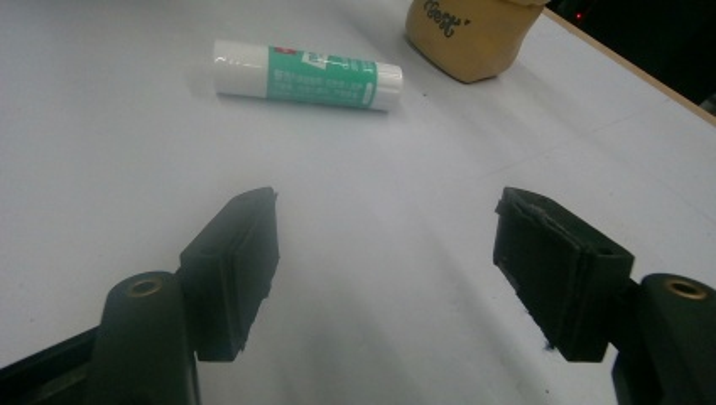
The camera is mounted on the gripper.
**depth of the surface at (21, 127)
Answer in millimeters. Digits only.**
148

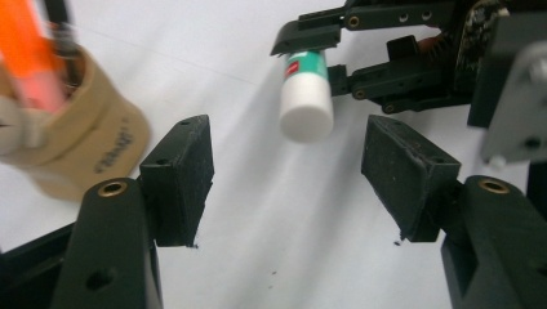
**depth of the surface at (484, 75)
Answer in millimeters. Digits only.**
116

